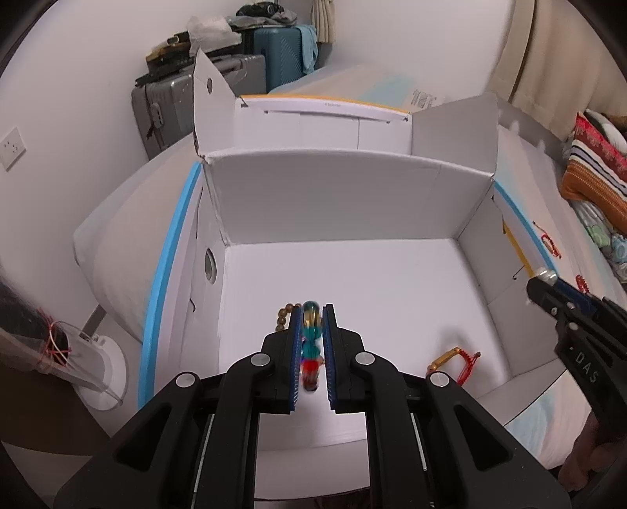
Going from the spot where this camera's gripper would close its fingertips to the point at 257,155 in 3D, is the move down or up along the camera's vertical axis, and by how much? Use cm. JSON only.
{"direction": "up", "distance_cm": 12.2}

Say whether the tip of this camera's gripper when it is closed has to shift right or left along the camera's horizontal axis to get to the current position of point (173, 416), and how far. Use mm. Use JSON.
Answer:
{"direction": "left", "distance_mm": 38}

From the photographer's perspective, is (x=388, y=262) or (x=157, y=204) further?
(x=157, y=204)

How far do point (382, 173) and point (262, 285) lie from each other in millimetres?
167

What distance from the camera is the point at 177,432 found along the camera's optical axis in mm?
42

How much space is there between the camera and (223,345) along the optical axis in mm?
208

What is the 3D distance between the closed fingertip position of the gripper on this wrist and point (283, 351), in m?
0.05

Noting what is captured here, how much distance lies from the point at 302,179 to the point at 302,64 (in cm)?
99.8

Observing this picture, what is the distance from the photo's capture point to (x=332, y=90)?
0.69 meters

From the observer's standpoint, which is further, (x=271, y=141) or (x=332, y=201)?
(x=271, y=141)

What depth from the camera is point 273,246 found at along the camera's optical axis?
0.28 metres

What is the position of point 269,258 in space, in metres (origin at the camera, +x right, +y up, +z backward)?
(-0.048, -0.001, -0.269)

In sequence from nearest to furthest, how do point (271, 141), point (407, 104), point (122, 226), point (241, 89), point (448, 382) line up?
point (448, 382) → point (122, 226) → point (271, 141) → point (241, 89) → point (407, 104)

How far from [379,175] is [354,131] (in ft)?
0.77

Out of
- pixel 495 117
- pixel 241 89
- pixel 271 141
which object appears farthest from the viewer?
pixel 241 89

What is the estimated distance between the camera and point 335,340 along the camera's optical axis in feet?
0.29

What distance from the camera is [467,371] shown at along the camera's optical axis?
197mm

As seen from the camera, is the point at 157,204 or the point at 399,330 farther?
the point at 157,204

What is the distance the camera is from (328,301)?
0.24 m

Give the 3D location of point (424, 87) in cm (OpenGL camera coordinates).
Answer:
(53.6, 81.1, -84.5)

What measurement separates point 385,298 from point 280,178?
164 mm

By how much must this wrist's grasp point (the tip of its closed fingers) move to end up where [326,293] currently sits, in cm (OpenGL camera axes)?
(1.6, -0.3, -11.9)

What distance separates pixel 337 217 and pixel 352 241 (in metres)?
0.05

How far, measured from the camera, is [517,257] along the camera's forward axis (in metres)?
0.20

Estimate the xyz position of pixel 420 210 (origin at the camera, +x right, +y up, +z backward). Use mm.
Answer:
(131, 56, -265)

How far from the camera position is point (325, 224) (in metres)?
0.27

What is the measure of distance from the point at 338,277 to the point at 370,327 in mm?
66
